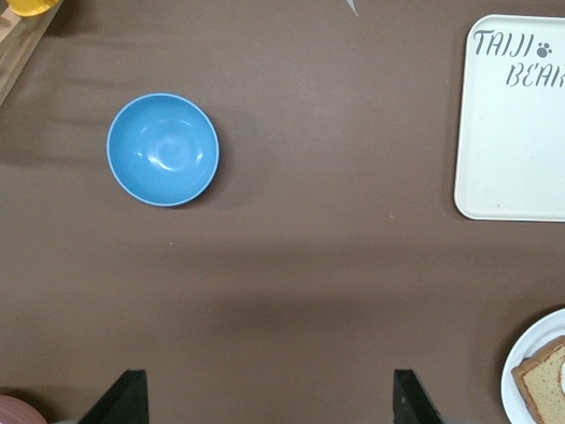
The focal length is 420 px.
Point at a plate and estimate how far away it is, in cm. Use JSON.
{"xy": [549, 140], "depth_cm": 56.4}
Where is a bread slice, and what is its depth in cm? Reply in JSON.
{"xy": [537, 375], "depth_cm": 57.5}
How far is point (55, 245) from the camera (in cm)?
56.8
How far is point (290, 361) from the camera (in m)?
0.598
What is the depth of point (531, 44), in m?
0.546
